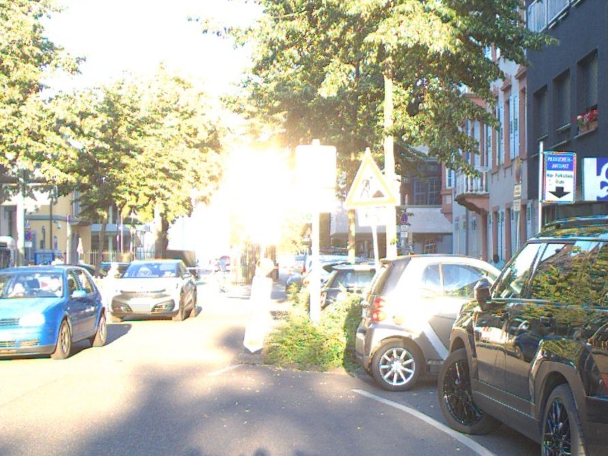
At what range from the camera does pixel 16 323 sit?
17.0 meters

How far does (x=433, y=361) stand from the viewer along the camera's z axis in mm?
12860

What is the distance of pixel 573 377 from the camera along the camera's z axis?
6767mm

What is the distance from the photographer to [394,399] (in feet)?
38.9

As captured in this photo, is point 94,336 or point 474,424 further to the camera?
point 94,336

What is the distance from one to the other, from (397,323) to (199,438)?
4.14 metres

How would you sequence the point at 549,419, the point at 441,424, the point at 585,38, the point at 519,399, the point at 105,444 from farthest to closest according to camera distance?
the point at 585,38 > the point at 441,424 > the point at 105,444 > the point at 519,399 > the point at 549,419

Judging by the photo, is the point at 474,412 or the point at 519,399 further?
the point at 474,412

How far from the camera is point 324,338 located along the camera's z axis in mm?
15975

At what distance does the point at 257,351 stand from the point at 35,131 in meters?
9.01

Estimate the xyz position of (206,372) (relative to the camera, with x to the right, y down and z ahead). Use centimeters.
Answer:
(-134, 190, 1534)

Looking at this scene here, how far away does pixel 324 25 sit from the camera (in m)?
19.4

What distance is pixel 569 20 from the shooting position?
86.7ft

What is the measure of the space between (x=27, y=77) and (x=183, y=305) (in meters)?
6.99

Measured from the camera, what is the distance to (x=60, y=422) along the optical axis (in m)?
10.3

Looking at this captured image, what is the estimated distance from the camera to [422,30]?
16.6 m

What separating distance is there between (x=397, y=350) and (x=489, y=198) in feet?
89.3

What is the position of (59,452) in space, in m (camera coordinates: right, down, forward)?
(-1.87, 1.65, 8.63)

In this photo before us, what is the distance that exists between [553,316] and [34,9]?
75.0 feet

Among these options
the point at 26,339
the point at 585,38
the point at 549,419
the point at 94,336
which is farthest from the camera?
the point at 585,38

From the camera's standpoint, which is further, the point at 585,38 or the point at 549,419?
the point at 585,38

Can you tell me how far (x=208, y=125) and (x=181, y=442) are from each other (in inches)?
2376

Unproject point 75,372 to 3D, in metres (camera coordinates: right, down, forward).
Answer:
(-3.11, 1.88, 15.29)
